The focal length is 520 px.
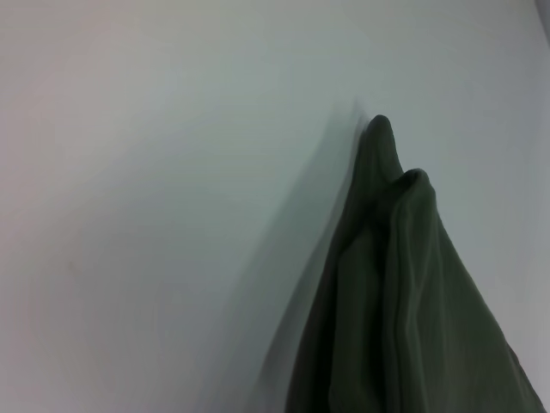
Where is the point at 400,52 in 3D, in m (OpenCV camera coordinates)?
(0.084, -0.101, 0.337)

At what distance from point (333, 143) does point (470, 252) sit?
17.3cm

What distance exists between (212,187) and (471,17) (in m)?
0.406

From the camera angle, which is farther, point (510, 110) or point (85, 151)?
point (510, 110)

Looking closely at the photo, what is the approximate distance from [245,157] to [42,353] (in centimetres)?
10.0

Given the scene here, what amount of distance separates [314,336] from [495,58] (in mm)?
435

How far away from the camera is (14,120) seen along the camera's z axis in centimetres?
12.9

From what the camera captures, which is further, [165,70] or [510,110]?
[510,110]

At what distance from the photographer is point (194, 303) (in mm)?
164

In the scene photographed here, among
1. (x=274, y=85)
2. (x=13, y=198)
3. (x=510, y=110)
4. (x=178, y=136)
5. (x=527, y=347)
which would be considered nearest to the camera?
(x=13, y=198)

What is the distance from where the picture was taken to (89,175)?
0.143 metres

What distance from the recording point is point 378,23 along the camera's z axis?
0.318m

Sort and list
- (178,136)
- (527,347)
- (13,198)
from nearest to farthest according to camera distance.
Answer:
(13,198) → (178,136) → (527,347)

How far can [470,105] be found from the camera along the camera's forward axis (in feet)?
1.430

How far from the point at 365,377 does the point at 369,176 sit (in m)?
0.097

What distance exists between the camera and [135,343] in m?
0.145

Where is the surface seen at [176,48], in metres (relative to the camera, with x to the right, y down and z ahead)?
(-0.031, -0.054, 0.178)

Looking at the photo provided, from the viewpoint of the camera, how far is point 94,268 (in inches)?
5.47

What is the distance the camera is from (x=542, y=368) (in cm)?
45.8

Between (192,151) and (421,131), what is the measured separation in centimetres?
20.8

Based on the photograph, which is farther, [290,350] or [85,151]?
[290,350]

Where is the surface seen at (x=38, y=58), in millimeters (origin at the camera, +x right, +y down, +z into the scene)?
(-60, -39, 137)

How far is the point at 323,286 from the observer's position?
0.220 m
